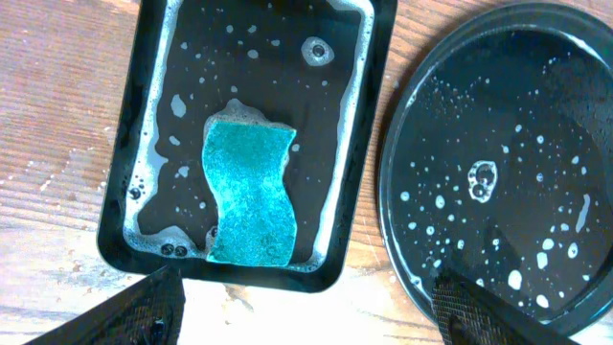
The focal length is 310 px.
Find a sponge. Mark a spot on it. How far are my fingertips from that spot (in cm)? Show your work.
Where the fingertips would meet: at (305, 283), depth ≈ 9.5 cm
Sponge: at (247, 142), depth ≈ 24.7 cm
Forward = object depth - fingertip depth = 24.7 - 9.5 = 15.2 cm
Right of the fingertips ≈ -4.8 cm
Down from the fingertips ≈ -5.8 cm
Distance = √(forward² + right² + down²) = √(15.2² + (-4.8)² + (-5.8)²) = 17.0 cm
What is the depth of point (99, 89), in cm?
24.5
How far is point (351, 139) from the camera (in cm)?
28.8
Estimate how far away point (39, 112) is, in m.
0.237
